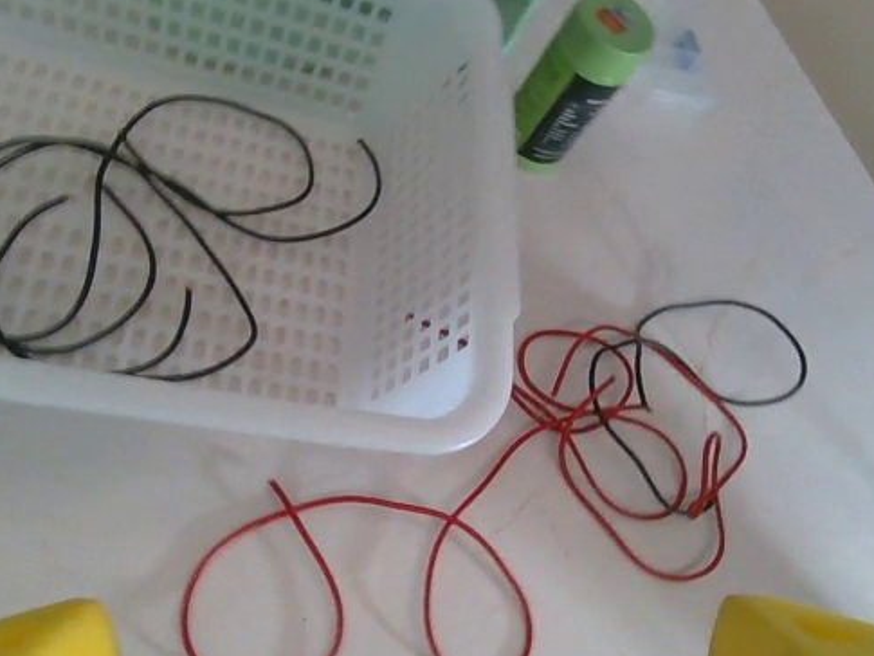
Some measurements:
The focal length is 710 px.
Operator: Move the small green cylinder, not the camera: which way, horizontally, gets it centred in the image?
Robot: left
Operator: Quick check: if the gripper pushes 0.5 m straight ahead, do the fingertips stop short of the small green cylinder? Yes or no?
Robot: no
